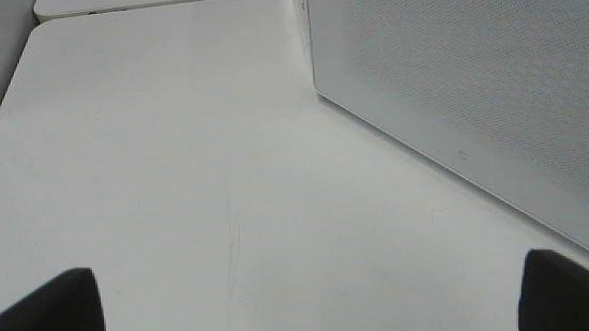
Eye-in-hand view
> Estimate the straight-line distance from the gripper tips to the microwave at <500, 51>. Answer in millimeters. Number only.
283
